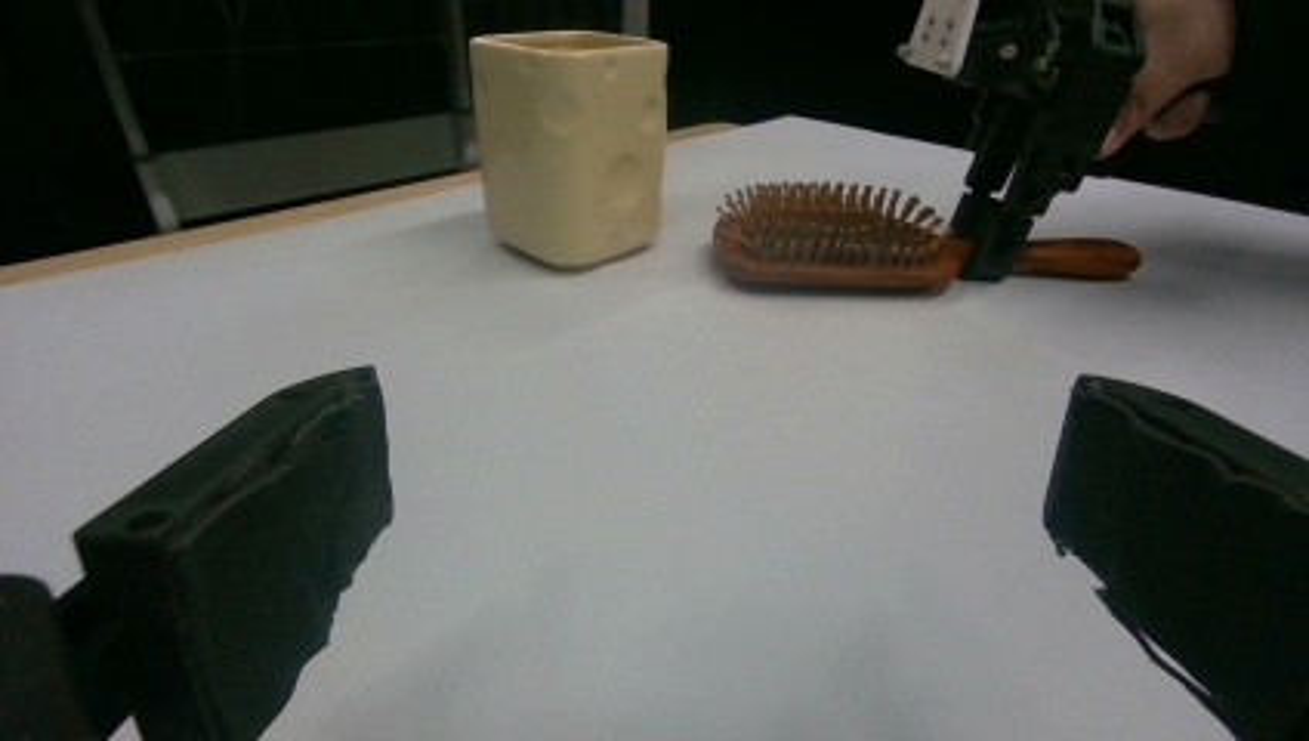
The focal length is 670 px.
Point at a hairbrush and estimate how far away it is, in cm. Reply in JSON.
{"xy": [835, 239], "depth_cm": 35.1}
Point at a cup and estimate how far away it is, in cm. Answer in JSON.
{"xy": [572, 146], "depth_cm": 32.5}
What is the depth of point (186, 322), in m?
0.308
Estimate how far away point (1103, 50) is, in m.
0.290
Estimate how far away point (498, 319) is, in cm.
32.0
